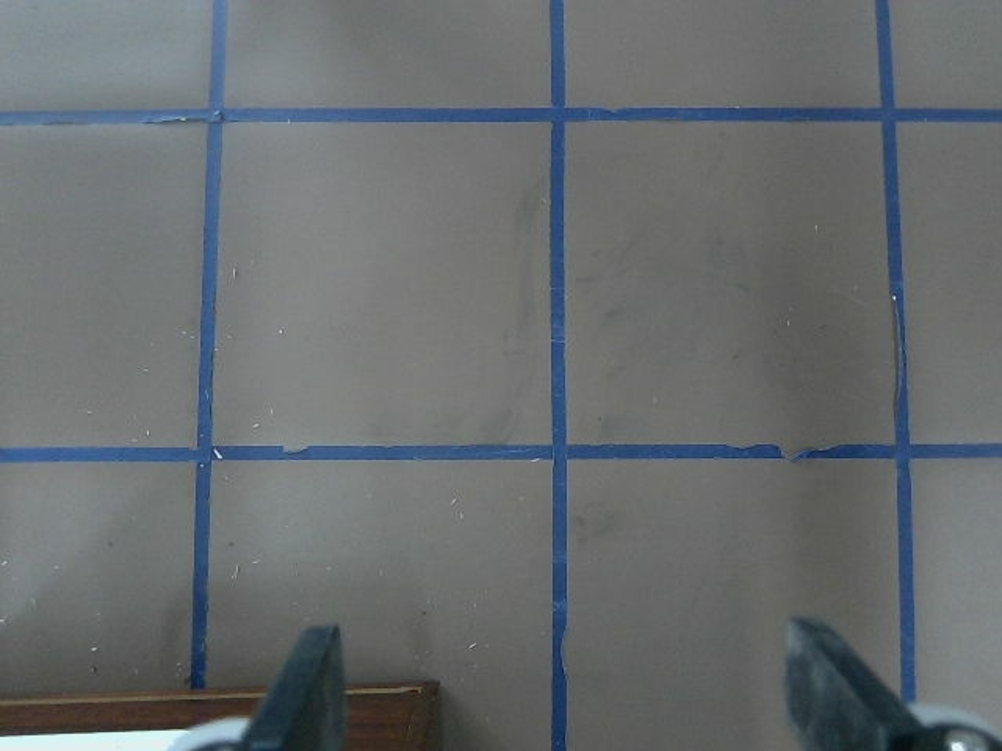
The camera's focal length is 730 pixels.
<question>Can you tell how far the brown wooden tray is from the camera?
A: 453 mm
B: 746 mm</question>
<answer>A</answer>
